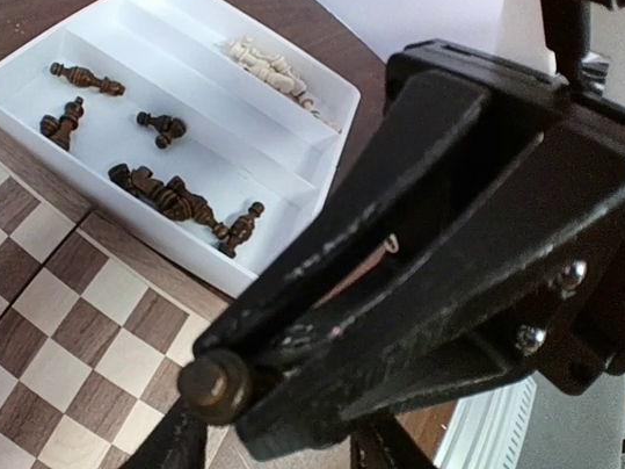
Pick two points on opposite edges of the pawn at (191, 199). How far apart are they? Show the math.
Physical span ≈ 5.7 cm
Edge pixels: (174, 177), (221, 238)
Span in the image = √((221 - 174)² + (238 - 177)²) = 77 px
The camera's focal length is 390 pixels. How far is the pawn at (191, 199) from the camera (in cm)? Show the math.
Depth = focal length × physical span / span in the image = 390 × 5.7 / 77 = 28.9 cm
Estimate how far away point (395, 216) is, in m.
0.068
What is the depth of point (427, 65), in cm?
8.4
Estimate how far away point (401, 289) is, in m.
0.054
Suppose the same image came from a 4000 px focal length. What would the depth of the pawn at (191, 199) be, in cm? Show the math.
Depth = focal length × physical span / span in the image = 4000 × 5.7 / 77 = 296.1 cm
